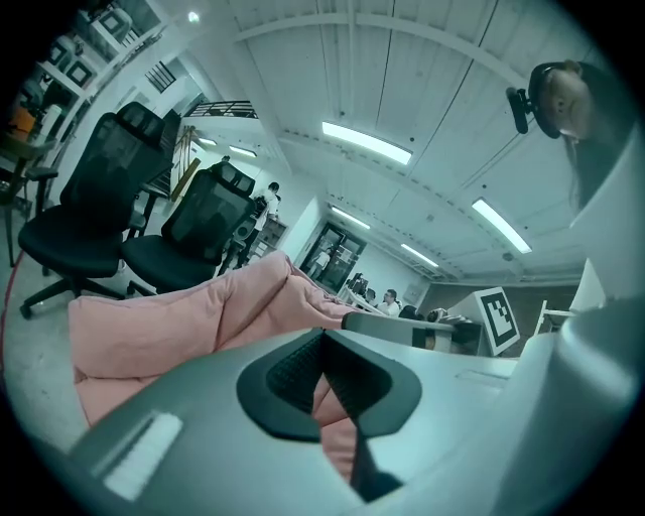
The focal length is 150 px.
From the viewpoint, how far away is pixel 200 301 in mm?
371

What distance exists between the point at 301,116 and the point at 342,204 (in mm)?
2743

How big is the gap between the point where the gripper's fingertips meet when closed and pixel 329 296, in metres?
0.516

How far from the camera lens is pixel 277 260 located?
2.021ft

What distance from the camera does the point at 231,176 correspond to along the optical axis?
101.7 cm

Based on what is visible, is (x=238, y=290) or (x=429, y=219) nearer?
(x=238, y=290)

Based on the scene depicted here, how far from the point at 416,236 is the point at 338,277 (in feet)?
8.769

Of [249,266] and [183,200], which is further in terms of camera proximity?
[183,200]

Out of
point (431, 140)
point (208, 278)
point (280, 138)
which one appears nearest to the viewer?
point (208, 278)

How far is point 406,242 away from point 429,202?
2.186m

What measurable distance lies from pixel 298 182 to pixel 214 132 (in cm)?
373.7

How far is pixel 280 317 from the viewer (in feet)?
1.711

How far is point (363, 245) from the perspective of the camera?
4.959 metres

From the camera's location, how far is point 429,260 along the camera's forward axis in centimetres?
383.6

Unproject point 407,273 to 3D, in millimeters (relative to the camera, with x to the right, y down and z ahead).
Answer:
(3041, 600, 4923)

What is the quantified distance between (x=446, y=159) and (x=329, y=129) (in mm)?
1642

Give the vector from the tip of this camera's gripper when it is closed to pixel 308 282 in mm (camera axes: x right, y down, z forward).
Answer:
(-58, 55, 514)

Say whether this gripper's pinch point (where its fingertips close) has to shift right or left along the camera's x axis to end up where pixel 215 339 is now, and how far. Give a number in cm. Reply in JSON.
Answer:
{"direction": "left", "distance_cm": 34.7}

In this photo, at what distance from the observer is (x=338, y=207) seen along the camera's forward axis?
14.049ft

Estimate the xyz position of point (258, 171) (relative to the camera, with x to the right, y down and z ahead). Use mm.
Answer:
(-1881, -2559, 4071)

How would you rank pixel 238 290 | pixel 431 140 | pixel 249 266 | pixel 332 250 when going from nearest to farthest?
pixel 238 290
pixel 249 266
pixel 431 140
pixel 332 250

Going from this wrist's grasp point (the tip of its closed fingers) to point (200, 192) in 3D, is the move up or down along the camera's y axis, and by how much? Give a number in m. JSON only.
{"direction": "up", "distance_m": 0.517}

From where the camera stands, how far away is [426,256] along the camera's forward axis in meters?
3.912

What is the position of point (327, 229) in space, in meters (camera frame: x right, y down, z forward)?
(0.202, -0.918, 5.058)

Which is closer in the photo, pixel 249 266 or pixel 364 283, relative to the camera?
pixel 249 266

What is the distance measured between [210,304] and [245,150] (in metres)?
5.063

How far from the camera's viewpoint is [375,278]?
4.948 metres
